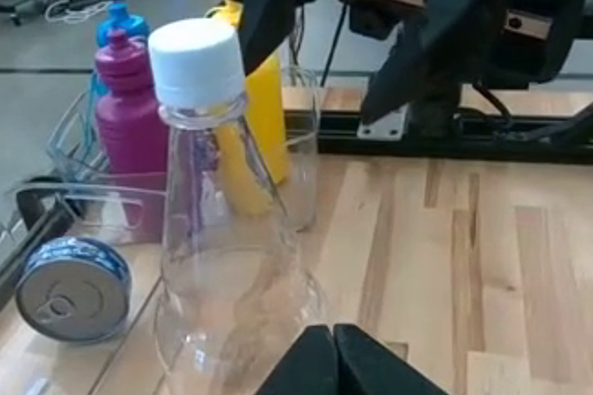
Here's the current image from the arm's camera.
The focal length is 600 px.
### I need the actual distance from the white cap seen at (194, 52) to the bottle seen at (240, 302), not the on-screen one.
107 mm

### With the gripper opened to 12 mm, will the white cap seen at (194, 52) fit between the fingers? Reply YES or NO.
NO

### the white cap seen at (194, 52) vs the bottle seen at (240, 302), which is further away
the bottle

